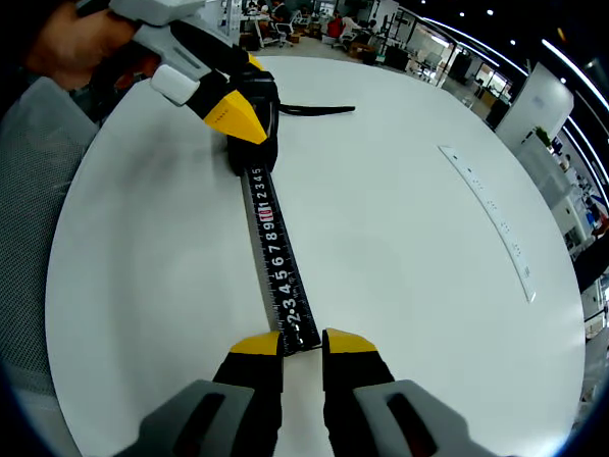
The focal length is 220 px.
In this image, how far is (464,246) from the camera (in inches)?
7.65

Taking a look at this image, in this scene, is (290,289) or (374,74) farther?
(374,74)

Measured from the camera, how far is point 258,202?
166mm

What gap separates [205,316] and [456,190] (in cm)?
32.4

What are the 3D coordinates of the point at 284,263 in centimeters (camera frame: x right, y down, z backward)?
(-1.4, 2.3, -14.2)

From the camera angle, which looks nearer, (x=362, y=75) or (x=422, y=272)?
(x=422, y=272)

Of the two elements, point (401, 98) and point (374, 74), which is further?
point (374, 74)

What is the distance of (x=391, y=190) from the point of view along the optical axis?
0.708 feet

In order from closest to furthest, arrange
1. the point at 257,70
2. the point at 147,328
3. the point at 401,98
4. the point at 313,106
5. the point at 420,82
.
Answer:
the point at 147,328 < the point at 257,70 < the point at 313,106 < the point at 401,98 < the point at 420,82

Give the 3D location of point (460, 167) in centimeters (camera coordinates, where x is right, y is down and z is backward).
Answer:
(26.1, -10.2, -28.3)

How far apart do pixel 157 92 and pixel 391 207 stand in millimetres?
455

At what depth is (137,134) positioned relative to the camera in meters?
0.21

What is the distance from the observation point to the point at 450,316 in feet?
0.49

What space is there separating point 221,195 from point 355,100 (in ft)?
0.98

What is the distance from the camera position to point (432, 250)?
183 millimetres

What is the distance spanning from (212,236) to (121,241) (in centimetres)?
9.0

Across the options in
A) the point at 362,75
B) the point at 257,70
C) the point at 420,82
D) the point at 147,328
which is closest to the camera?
the point at 147,328

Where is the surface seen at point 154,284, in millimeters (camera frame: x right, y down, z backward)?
(-111, 41, -129)

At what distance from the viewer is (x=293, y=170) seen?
0.676 ft

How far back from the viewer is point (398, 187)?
8.68 inches

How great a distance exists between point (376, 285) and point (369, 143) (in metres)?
0.19

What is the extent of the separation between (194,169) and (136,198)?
0.07 meters

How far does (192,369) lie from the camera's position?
0.343 ft
